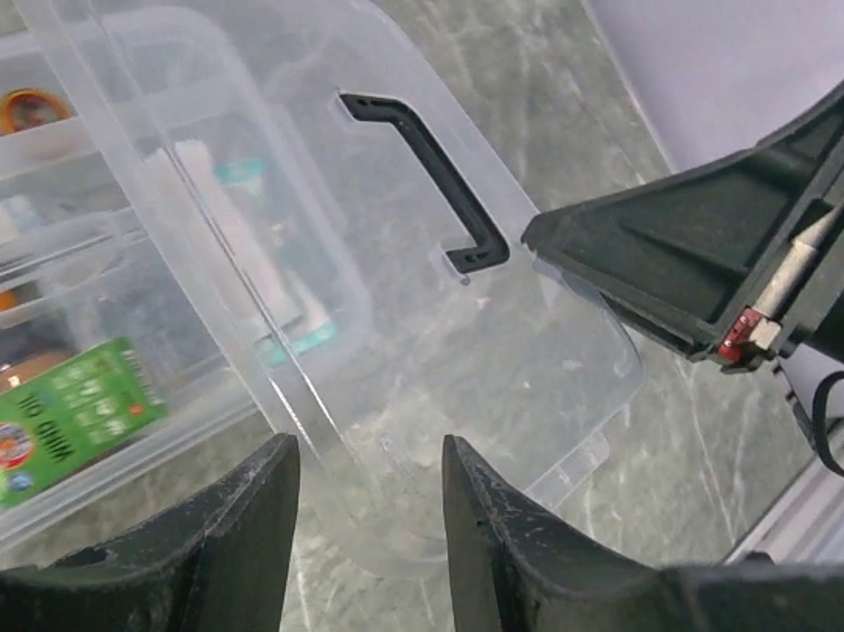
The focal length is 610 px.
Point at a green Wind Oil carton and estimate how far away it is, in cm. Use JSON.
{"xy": [47, 427], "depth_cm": 19.9}
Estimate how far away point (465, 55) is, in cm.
47.2
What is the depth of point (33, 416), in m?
0.20
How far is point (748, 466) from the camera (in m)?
0.53
